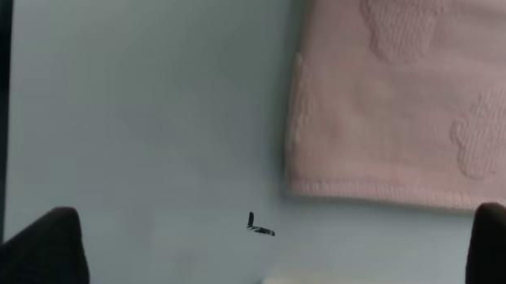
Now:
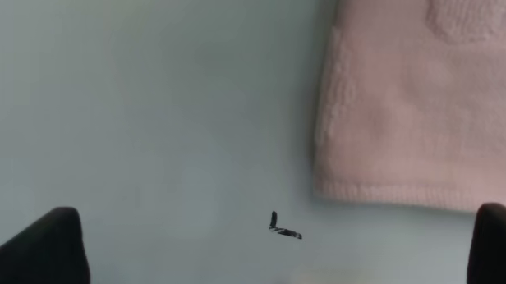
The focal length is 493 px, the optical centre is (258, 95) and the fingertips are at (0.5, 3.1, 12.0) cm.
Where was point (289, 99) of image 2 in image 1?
[263, 113]
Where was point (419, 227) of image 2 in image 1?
[371, 218]
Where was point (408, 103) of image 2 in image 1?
[359, 114]
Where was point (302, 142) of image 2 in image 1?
[274, 149]
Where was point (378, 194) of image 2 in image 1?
[336, 190]
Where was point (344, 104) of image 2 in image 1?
[307, 115]
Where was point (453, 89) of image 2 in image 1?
[393, 101]
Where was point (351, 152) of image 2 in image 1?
[314, 154]
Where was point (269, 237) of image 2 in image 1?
[247, 235]
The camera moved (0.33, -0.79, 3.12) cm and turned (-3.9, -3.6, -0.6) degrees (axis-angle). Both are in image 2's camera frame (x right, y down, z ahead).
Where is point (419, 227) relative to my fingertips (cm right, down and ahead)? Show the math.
In image 1: (371, 218)
Lens distortion: small
With the camera's turn undone = (371, 218) rotated by (3.9, 3.6, 0.6) degrees = (401, 186)
Parallax in y = 186 - 227 = -41 px
Pixels from centre = 186 - 95 = 91 px
Depth = (focal length * move down - pixels from centre * move ahead) / parallax = (493 * (-0.79) - 91 * 3.12) / (-41) = (-389.47 - 283.92) / (-41) = -673.39 / (-41) = 16.4 cm
Right of the camera = (x - centre x) * depth / focal length = (419 - 258) * 16.4 / 493 = 5.4 cm
Down from the camera = (y - centre y) * depth / focal length = (227 - 95) * 16.4 / 493 = 4.4 cm
Offset = (right, down, depth) - fingertips = (5.4, 4.4, 16.4) - (0.5, 3.1, 12.0) = (4.9, 1.3, 4.4) cm
Is that point where the fingertips would close? no
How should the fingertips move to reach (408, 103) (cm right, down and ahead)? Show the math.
In image 1: (359, 114)
Lens distortion: small
With the camera's turn undone = (359, 114) rotated by (3.9, 3.6, 0.6) degrees = (392, 82)
Parallax in y = 82 - 103 = -21 px
Pixels from centre = 82 - 95 = -13 px
Depth = (focal length * move down - pixels from centre * move ahead) / parallax = (493 * (-0.79) - (-13) * 3.12) / (-21) = (-389.47 - (-40.56)) / (-21) = -348.91 / (-21) = 16.6 cm
Right of the camera = (x - centre x) * depth / focal length = (408 - 258) * 16.6 / 493 = 5.1 cm
Down from the camera = (y - centre y) * depth / focal length = (103 - 95) * 16.6 / 493 = 0.3 cm
Offset = (right, down, depth) - fingertips = (5.1, 0.3, 16.6) - (0.5, 3.1, 12.0) = (4.6, -2.8, 4.6) cm
Is that point where the fingertips would close? no
